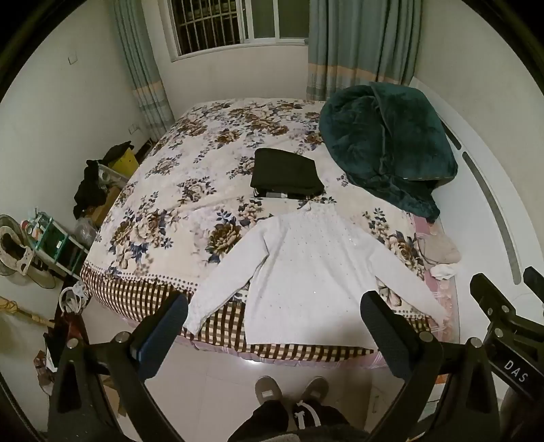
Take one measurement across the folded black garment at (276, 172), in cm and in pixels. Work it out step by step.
Actual size ≈ 31.2 cm
Edge pixels: (252, 171), (318, 176)
Size in the image = √((318 − 252)² + (176 − 171)²) = 66 px
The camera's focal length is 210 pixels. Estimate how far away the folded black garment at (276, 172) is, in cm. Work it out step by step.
Depth = focal length × actual size ÷ size in the image = 210 × 31.2 ÷ 66 = 99.3 cm
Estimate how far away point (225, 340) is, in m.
0.658
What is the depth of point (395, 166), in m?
0.909
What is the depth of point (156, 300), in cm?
70.7
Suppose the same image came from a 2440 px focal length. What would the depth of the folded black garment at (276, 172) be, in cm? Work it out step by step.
Depth = focal length × actual size ÷ size in the image = 2440 × 31.2 ÷ 66 = 1153.5 cm
